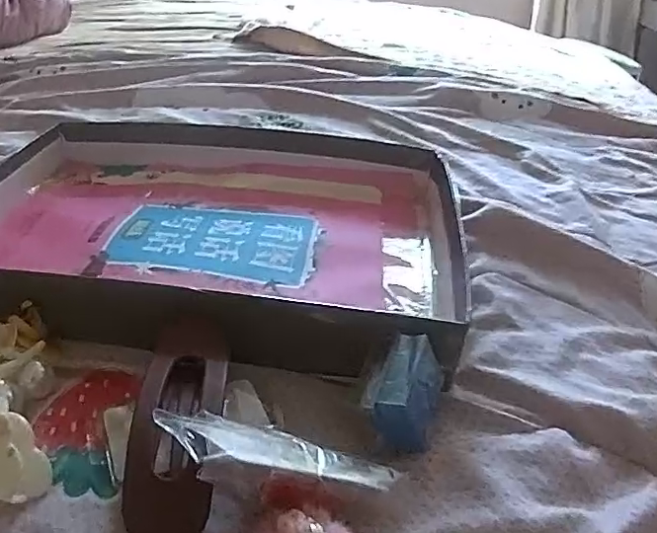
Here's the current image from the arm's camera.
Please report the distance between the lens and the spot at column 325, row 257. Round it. approx. 14 inches
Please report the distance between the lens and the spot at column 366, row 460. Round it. approx. 8 inches
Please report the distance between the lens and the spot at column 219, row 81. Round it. approx. 27 inches
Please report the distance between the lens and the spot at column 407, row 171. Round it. approx. 18 inches
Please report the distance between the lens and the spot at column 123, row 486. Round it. approx. 7 inches
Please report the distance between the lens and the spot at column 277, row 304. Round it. approx. 10 inches
